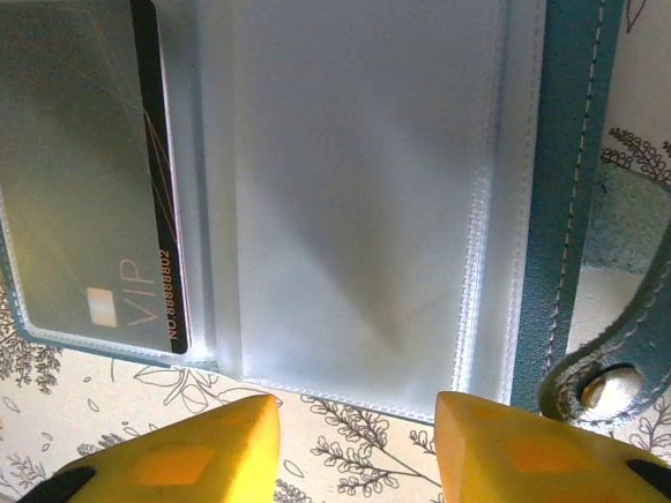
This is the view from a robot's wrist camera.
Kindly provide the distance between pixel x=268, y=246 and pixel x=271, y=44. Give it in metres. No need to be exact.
0.04 m.
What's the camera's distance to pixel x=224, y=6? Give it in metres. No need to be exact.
0.09 m.
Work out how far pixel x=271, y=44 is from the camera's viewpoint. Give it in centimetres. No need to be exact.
9 cm.
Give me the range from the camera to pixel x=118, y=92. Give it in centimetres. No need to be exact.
10 cm.
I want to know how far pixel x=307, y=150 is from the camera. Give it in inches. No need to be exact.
4 in.
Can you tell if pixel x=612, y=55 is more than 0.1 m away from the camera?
No.
